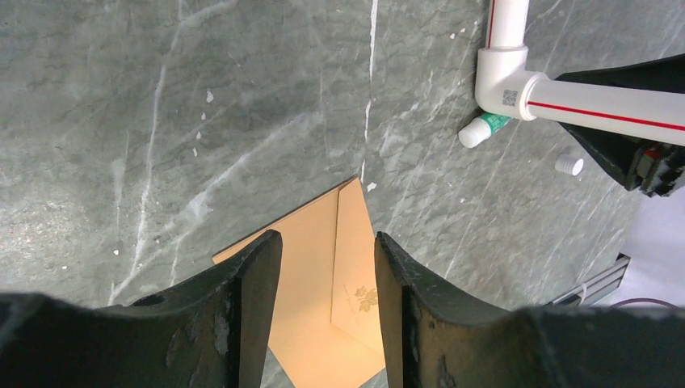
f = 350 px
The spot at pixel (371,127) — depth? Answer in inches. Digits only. 9.4
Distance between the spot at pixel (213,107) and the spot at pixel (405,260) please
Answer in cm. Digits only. 13.3
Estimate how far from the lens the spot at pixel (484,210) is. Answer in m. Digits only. 0.351
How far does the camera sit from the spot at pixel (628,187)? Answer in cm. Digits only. 26.5
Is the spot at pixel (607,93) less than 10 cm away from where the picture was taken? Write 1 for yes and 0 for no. 0
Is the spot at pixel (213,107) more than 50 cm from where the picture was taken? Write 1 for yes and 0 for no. 0
